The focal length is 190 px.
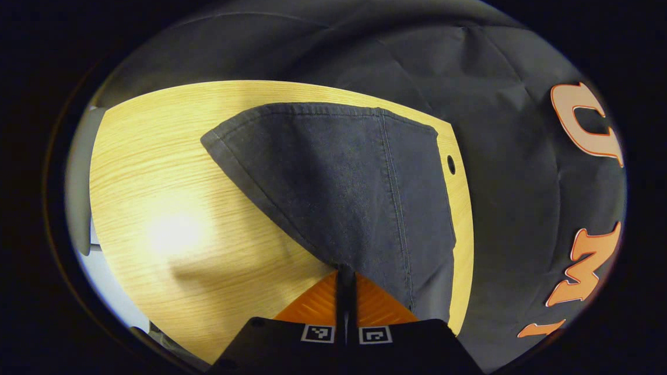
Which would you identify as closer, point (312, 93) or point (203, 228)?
point (203, 228)

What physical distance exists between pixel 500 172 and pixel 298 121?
627 mm

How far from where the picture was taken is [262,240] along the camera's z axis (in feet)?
0.477

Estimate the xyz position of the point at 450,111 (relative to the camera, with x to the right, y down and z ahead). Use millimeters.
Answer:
(411, -321, 522)

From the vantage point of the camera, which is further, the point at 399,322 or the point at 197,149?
the point at 197,149

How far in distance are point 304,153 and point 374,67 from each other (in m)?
0.658

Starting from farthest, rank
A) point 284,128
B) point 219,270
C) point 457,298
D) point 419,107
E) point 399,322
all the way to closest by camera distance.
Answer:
point 419,107
point 457,298
point 284,128
point 219,270
point 399,322

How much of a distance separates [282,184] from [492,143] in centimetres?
64.8

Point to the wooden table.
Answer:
[167,176]

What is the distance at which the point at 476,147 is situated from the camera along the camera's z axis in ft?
1.607

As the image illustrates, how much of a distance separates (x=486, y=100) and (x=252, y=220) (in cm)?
71.8

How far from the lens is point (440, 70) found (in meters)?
0.448

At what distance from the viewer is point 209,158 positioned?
0.129 meters

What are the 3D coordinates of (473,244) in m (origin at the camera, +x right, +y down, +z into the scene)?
(0.515, 0.233, 0.519)

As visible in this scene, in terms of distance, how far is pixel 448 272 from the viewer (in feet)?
1.060

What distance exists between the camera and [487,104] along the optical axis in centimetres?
39.8

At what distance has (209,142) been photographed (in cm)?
12.8

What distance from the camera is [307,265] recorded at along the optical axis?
0.536ft
